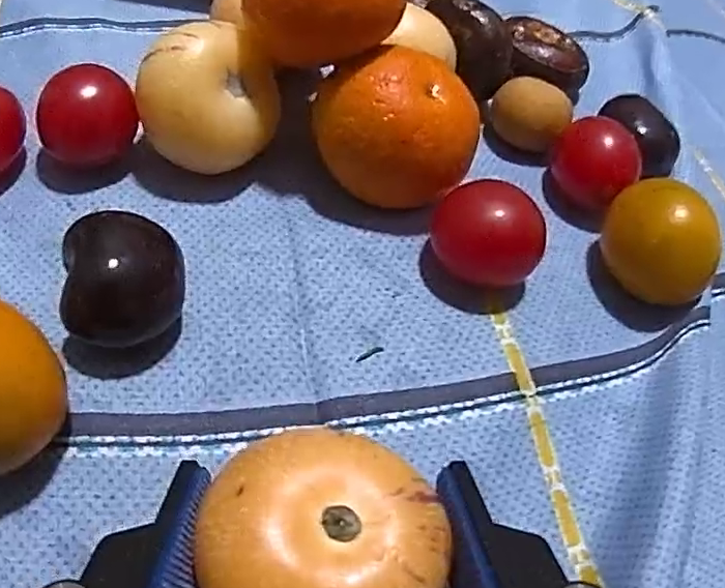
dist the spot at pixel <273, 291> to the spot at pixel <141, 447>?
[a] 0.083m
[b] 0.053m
[b]
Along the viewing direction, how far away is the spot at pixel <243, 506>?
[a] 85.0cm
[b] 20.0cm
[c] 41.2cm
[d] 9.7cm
[d]
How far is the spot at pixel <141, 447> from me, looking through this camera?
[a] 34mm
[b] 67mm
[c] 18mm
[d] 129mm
[d]
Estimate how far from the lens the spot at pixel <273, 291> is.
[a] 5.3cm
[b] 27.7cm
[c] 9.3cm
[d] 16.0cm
[d]
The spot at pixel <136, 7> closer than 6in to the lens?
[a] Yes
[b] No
[b]
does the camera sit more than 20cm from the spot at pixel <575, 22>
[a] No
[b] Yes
[b]
